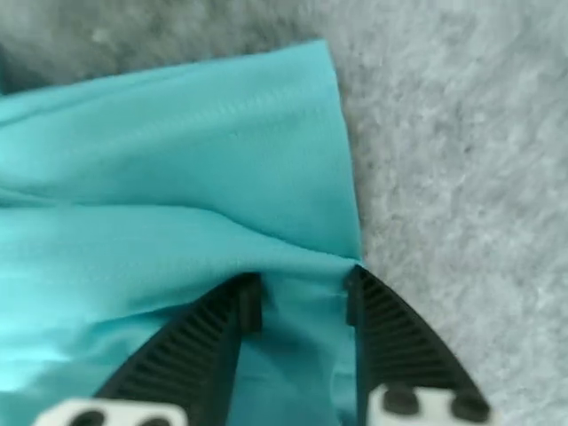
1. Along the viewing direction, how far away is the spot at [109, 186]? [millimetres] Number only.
110
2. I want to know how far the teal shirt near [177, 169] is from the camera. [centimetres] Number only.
10.9
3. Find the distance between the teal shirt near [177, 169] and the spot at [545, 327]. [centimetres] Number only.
13.2
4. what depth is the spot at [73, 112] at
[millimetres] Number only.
102
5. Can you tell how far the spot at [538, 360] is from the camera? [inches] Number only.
5.6
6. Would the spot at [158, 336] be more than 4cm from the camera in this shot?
Yes
